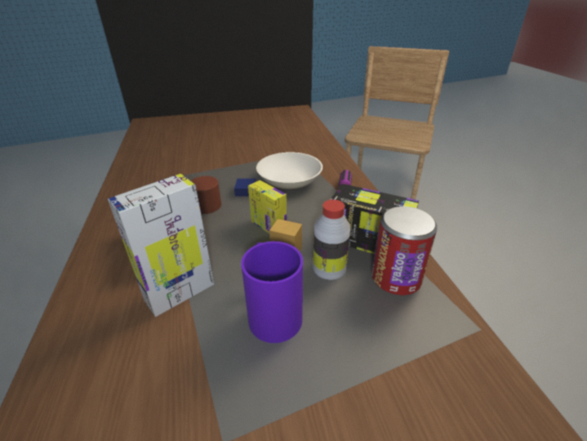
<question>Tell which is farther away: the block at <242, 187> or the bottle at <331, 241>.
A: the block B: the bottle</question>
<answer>A</answer>
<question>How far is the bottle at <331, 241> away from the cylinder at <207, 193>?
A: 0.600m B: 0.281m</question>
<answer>B</answer>
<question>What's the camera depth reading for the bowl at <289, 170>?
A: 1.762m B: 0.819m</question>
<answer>B</answer>
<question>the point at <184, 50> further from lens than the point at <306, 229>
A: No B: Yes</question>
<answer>B</answer>
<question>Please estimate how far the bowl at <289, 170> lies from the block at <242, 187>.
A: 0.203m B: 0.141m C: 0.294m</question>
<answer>B</answer>
